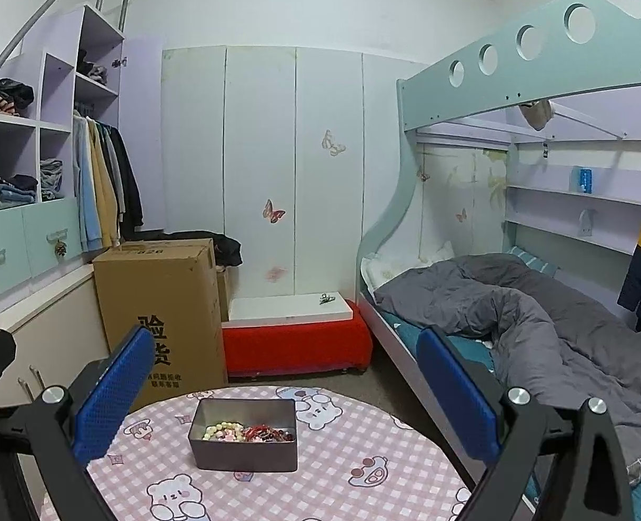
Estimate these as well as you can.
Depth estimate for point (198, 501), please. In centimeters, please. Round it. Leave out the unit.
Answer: 32
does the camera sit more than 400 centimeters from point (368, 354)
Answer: No.
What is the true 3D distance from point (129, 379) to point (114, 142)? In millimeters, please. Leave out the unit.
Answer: 1606
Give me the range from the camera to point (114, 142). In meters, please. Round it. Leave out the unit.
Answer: 1.26
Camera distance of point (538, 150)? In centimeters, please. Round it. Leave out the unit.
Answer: 172
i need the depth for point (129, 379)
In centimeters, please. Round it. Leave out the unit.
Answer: 9
